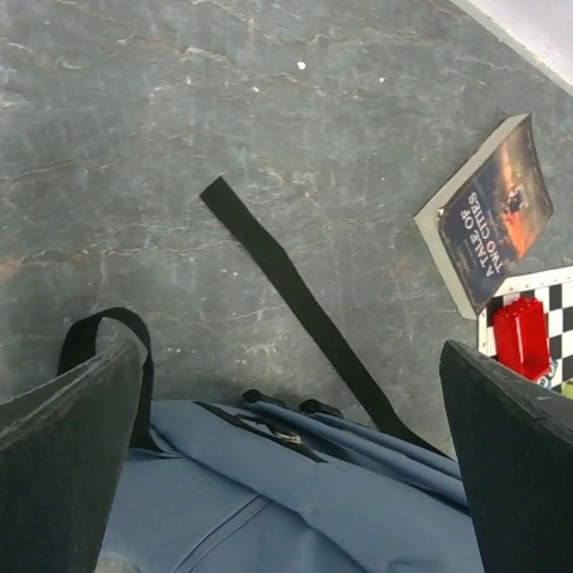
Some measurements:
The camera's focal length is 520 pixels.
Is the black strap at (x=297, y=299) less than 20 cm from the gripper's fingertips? No
